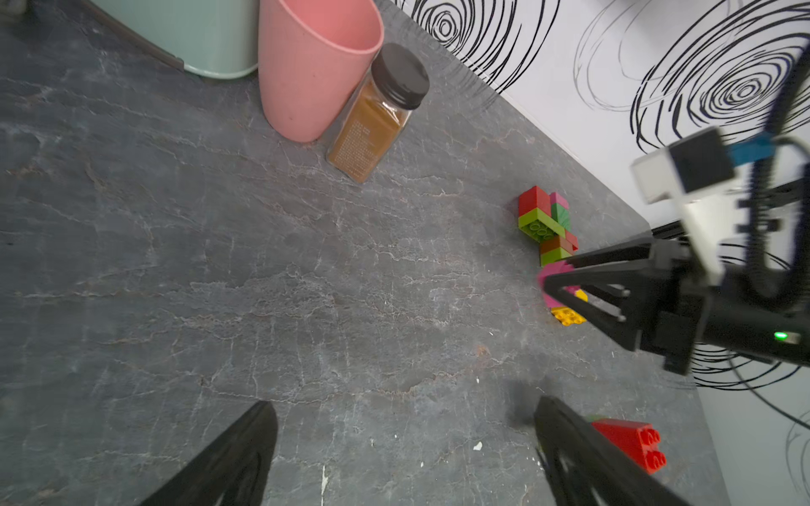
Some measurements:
> How far would the fingers have to move in a straight line to touch the lime square brick at x=535, y=222 in millimeters? Roughly is fine. Digits only.
373
